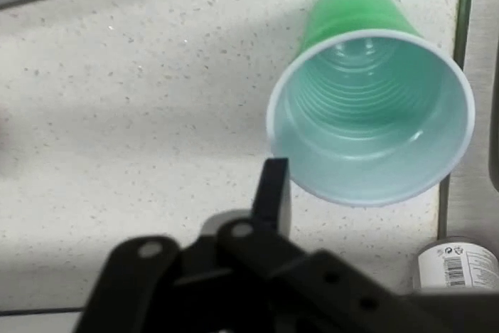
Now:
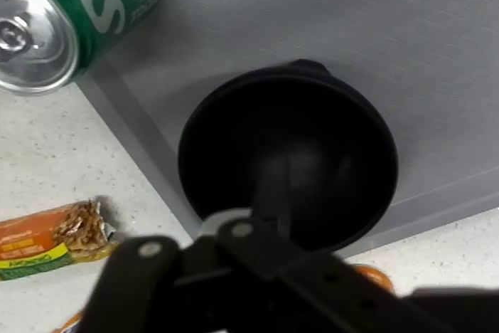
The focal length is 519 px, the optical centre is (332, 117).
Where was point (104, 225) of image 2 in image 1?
out of view
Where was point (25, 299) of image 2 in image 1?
out of view
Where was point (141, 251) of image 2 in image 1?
on the gripper
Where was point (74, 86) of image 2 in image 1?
out of view
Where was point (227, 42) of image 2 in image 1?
out of view
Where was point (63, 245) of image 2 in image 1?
out of view
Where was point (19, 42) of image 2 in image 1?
out of view
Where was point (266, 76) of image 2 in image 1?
out of view
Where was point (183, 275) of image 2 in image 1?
on the gripper
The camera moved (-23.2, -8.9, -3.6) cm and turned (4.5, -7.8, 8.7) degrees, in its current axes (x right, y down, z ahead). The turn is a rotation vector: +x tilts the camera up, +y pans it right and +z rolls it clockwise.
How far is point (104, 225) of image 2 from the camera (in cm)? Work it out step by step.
Match in image 1: out of view, so can't triangulate
Depth ~ 36.8 cm
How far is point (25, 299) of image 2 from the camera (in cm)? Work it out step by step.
Match in image 1: out of view, so can't triangulate
Depth ~ 42.7 cm
